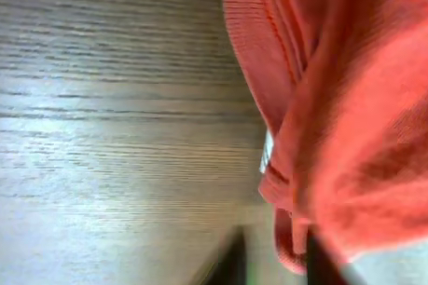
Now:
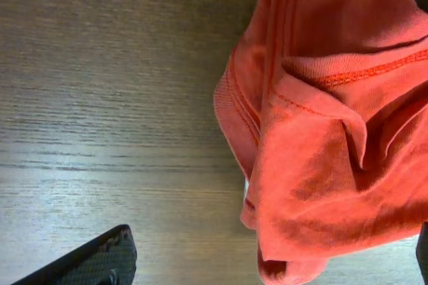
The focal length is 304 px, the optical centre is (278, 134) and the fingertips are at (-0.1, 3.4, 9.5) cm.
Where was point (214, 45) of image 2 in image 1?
out of view
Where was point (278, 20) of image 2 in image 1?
out of view
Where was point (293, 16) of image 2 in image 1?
out of view
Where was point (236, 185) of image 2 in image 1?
[251, 141]
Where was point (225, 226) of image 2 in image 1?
[230, 194]
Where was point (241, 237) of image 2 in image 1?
[251, 205]
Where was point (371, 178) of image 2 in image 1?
out of view
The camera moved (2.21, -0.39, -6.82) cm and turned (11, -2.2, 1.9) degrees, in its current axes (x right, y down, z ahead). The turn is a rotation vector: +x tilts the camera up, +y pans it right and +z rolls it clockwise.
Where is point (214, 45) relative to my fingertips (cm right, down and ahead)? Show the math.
Match in image 1: out of view, so can't triangulate
Estimated depth ≈ 16.0 cm
Right of the camera = (x - centre x) × depth / focal length = (214 - 278) × 16.0 / 304 = -3.4 cm
Down from the camera = (y - centre y) × depth / focal length = (45 - 134) × 16.0 / 304 = -4.7 cm
From the fingertips = (right, down, depth) - fingertips = (-3.4, -4.7, 16.0) - (-0.1, 3.4, 9.5) = (-3.3, -8.1, 6.5) cm
Would closing now pinch that exact spot? no
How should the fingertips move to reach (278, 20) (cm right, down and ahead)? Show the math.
Match in image 1: out of view, so can't triangulate
Estimated depth ≈ 13.3 cm
Right of the camera = (x - centre x) × depth / focal length = (278 - 278) × 13.3 / 304 = 0.0 cm
Down from the camera = (y - centre y) × depth / focal length = (20 - 134) × 13.3 / 304 = -5.0 cm
From the fingertips = (right, down, depth) - fingertips = (0.0, -5.0, 13.3) - (-0.1, 3.4, 9.5) = (0.1, -8.4, 3.8) cm
Would closing now pinch that exact spot? no
